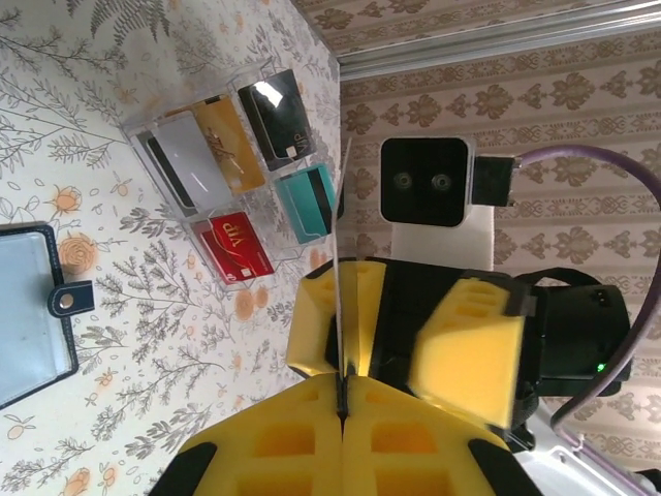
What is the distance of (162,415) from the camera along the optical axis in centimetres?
35.6

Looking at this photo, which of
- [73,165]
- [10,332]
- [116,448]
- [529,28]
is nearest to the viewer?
[10,332]

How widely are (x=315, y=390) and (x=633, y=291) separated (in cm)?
79.0

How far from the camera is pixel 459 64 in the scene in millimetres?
799

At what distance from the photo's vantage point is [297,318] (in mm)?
139

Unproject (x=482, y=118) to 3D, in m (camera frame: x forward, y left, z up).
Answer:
(0.780, -0.290, 0.254)

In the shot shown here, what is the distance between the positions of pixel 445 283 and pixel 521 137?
684mm

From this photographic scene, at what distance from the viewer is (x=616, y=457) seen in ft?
2.218

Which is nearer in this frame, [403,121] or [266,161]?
[266,161]

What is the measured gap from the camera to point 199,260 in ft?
1.337

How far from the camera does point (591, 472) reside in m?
0.310

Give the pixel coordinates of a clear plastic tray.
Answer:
(222, 171)

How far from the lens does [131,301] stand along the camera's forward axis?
12.92 inches

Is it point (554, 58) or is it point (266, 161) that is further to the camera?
point (554, 58)

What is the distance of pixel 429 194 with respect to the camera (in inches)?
7.40

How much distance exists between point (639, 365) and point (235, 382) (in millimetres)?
655

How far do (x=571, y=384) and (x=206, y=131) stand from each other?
0.326 metres

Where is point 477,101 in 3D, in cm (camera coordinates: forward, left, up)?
(78.5, -28.2, 28.8)
